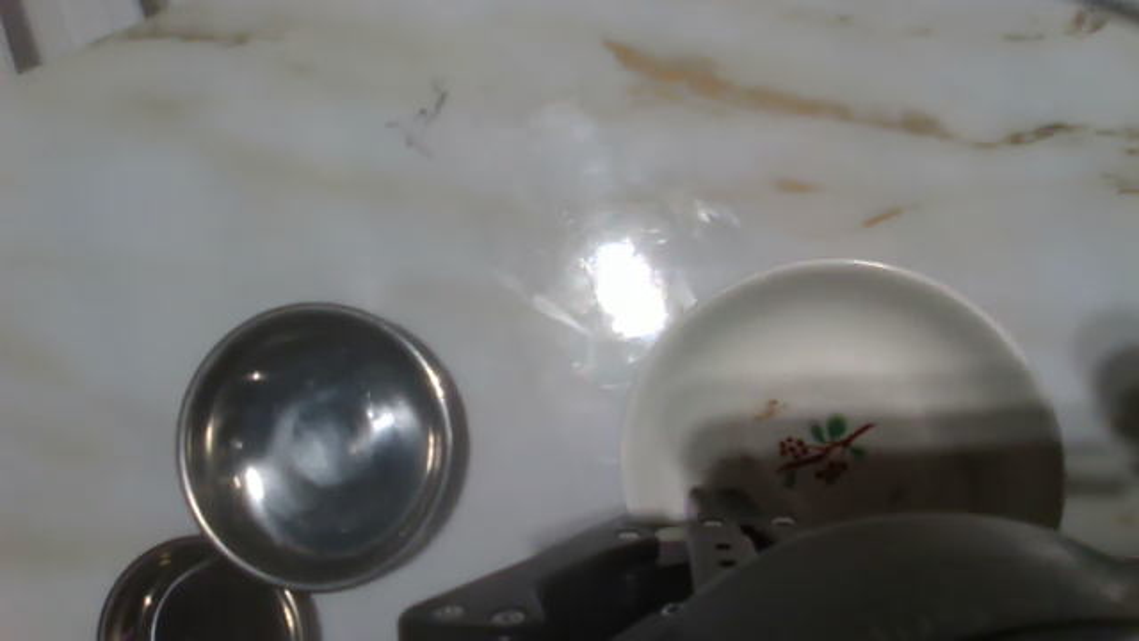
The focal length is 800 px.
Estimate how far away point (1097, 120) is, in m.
0.219
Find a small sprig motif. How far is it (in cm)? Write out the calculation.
Location: (821, 454)
Opposite edges: (780, 454), (862, 446)
Span in the image = √((862 - 780)² + (454 - 446)²) = 82 px
True span ≈ 2.1 cm
Distance = focal length × true span / span in the image = 800 × 2.1 / 82 = 20.5 cm
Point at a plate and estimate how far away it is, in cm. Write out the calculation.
Location: (837, 394)
Opposite edges: (630, 393), (1040, 393)
Span in the image = 1040 - 630 = 410 px
True span ≈ 9.7 cm
Distance = focal length × true span / span in the image = 800 × 9.7 / 410 = 18.9 cm
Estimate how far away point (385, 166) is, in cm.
23.7
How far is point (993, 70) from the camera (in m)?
0.222
